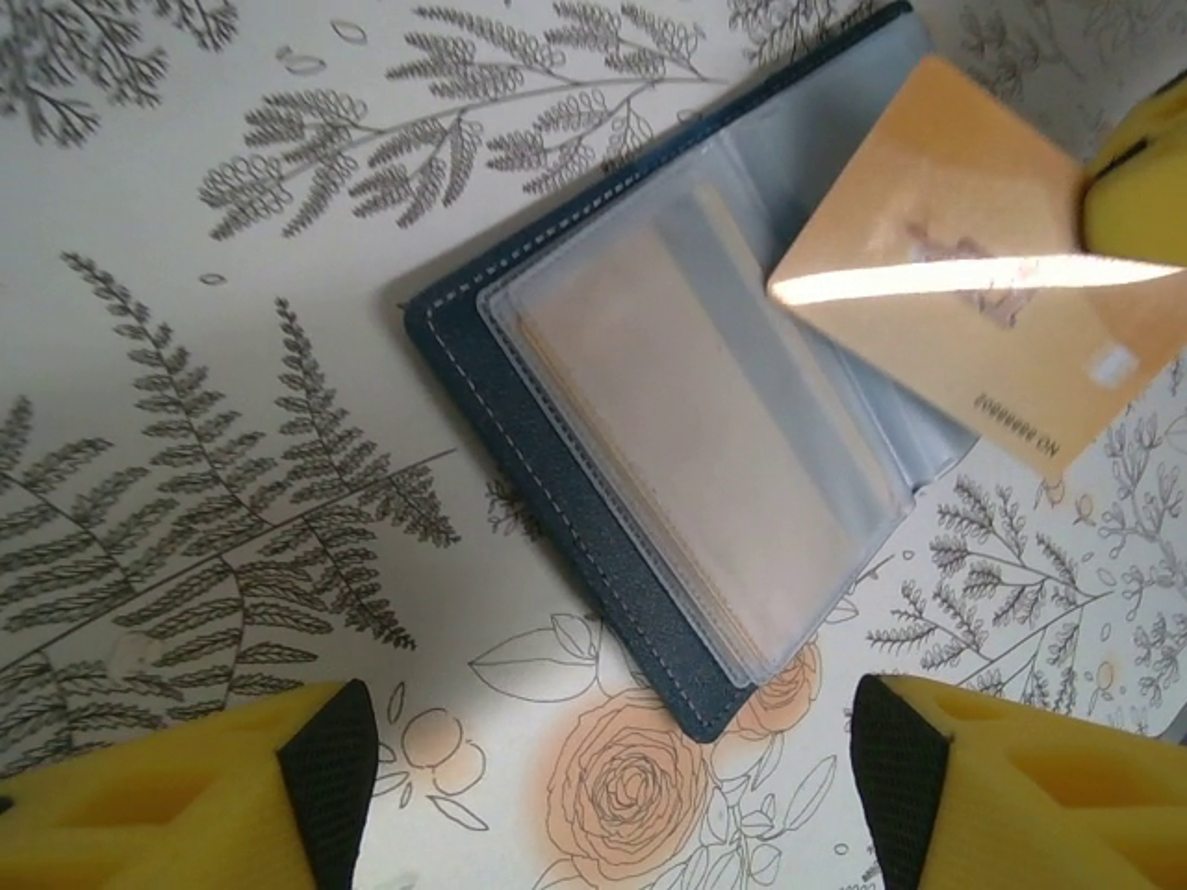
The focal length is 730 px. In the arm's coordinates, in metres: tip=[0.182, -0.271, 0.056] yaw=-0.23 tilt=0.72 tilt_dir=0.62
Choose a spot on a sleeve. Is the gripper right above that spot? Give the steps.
Sleeve: at (705, 445)
Going straight down, the gripper lands at: (494, 650)
Gap right in the picture ≈ 0.041 m
Gap up in the picture ≈ 0.037 m
Picture right, in the arm's axes = (cos(yaw), sin(yaw)) = (cos(-0.23), sin(-0.23)) = (0.974, -0.228)
Picture up, in the arm's axes = (-sin(yaw), cos(yaw)) = (0.228, 0.974)
Move = gap right * picture right + gap up * picture up = 0.041 * (0.974, -0.228) + 0.037 * (0.228, 0.974) = (0.048, 0.027) m
Target = tip + move = (0.182, -0.271) + (0.048, 0.027) = (0.230, -0.244) m
Length of the move = sqrt(0.048^2 + 0.027^2) = 0.055 m
Lined up (within 0.02 m)? 0.055 >= 0.02, so no
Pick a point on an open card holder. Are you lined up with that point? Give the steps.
Open card holder: at (594, 523)
Going straight down, the gripper lands at: (494, 650)
Gap right in the picture ≈ 0.016 m
Gap up in the picture ≈ 0.022 m
Picture right, in the arm's axes = (cos(yaw), sin(yaw)) = (cos(-0.23), sin(-0.23)) = (0.974, -0.228)
Picture up, in the arm's axes = (-sin(yaw), cos(yaw)) = (0.228, 0.974)
Move = gap right * picture right + gap up * picture up = 0.016 * (0.974, -0.228) + 0.022 * (0.228, 0.974) = (0.021, 0.018) m
Target = tip + move = (0.182, -0.271) + (0.021, 0.018) = (0.203, -0.253) m
Length of the move = sqrt(0.021^2 + 0.018^2) = 0.028 m
Lined up (within 0.02 m)? 0.028 >= 0.02, so no
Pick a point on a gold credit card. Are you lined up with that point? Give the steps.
Gold credit card: at (965, 316)
Going straight down, the gripper lands at: (494, 650)
Gap right in the picture ≈ 0.095 m
Gap up in the picture ≈ 0.065 m
Picture right, in the arm's axes = (cos(yaw), sin(yaw)) = (cos(-0.23), sin(-0.23)) = (0.974, -0.228)
Picture up, in the arm's axes = (-sin(yaw), cos(yaw)) = (0.228, 0.974)
Move = gap right * picture right + gap up * picture up = 0.095 * (0.974, -0.228) + 0.065 * (0.228, 0.974) = (0.107, 0.042) m
Target = tip + move = (0.182, -0.271) + (0.107, 0.042) = (0.289, -0.229) m
Length of the move = sqrt(0.107^2 + 0.042^2) = 0.115 m
Lined up (within 0.02 m)? 0.115 >= 0.02, so no
